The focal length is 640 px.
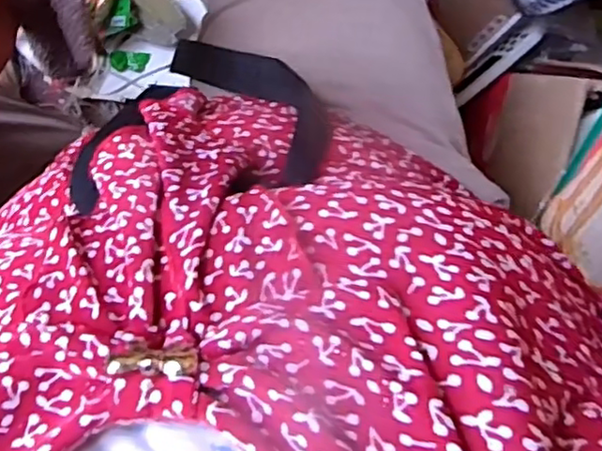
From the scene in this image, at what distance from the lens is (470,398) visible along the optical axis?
0.701 ft

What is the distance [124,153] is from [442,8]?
0.563 meters

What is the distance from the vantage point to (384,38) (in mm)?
481

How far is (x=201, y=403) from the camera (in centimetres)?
19.9

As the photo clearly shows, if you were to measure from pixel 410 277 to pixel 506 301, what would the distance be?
0.104ft

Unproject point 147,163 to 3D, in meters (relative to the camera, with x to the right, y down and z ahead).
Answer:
(-0.070, -0.028, 0.286)

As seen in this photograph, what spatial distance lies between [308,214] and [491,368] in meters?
0.079

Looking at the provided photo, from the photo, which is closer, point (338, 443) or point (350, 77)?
point (338, 443)

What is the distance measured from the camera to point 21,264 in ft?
0.834

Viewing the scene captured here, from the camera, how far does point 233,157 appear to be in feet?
0.998

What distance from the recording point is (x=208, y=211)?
261 millimetres

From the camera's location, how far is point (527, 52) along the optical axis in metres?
0.749

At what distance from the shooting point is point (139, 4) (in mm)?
697

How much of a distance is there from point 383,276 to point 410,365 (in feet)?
0.120

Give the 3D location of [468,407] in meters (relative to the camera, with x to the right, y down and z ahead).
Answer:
(0.044, 0.049, 0.212)

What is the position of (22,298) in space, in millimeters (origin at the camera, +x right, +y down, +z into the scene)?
(-106, 28, 236)

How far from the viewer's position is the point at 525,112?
67.6cm

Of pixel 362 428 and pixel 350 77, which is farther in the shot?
pixel 350 77

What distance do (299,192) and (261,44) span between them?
23.3cm

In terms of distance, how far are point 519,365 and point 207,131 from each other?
17.4 centimetres
